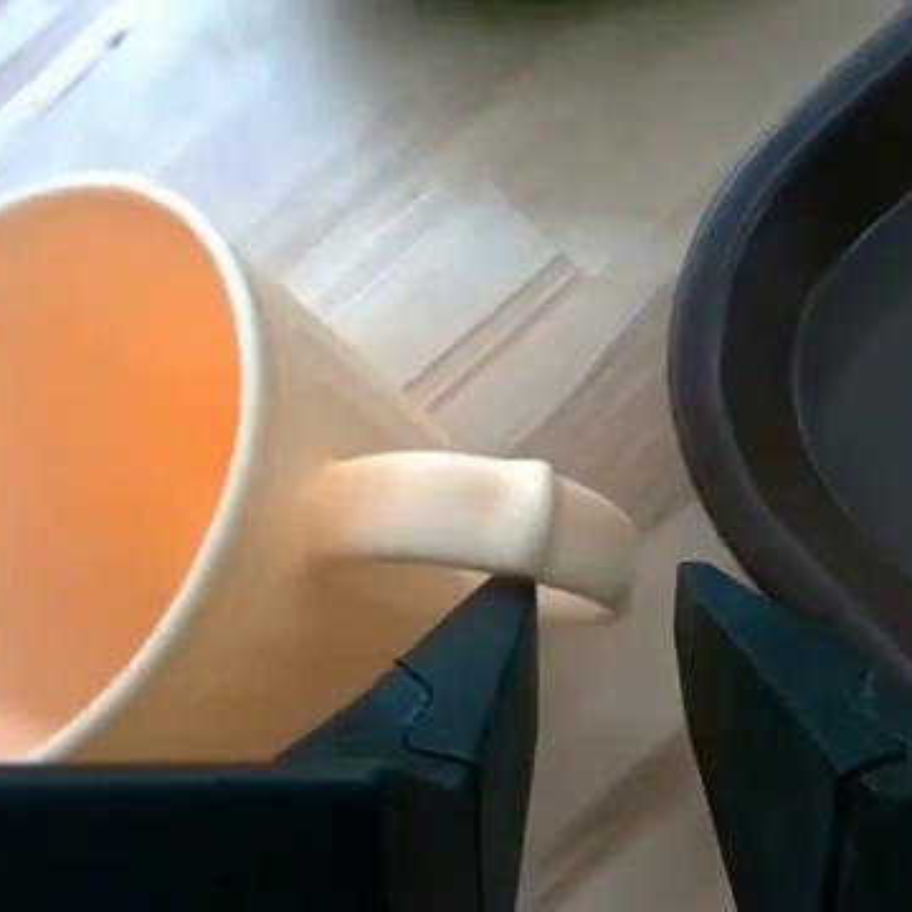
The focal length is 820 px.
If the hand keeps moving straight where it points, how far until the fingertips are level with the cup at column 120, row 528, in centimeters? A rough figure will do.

Something like 4 centimeters.

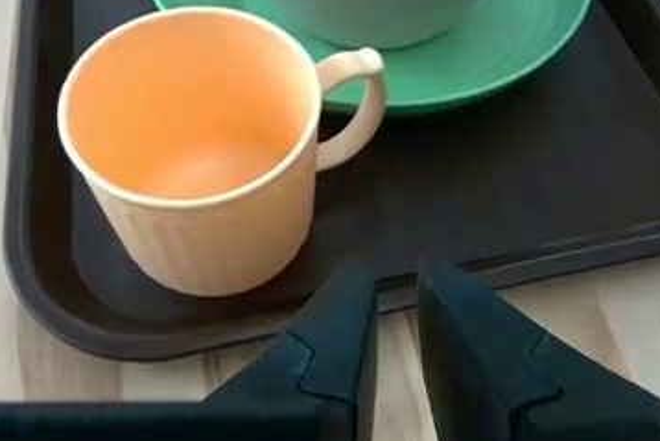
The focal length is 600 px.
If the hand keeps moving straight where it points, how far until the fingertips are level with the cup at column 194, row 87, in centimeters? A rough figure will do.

Something like 14 centimeters.

